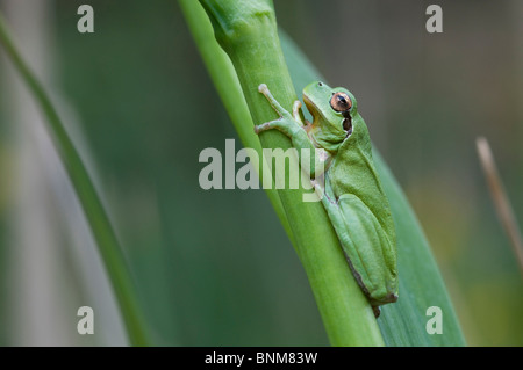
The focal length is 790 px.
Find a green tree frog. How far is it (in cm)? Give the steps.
Location: (345, 183)
Endpoints: (306, 86), (392, 302)
Span in the image = sqrt((392 - 306)**2 + (302 - 86)**2) = 232 px
Physical span ~ 4.4 cm
Distance = focal length * physical span / span in the image = 790 * 4.4 / 232 = 15.0 cm
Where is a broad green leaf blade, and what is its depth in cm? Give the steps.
Location: (408, 251)
Endpoints: (283, 33), (443, 343)
Span in the image = sqrt((443 - 283)**2 + (343 - 33)**2) = 349 px
Physical span ~ 6.4 cm
Distance = focal length * physical span / span in the image = 790 * 6.4 / 349 = 14.5 cm
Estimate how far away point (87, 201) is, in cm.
12.8
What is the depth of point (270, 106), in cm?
11.3
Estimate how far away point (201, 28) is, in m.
0.128
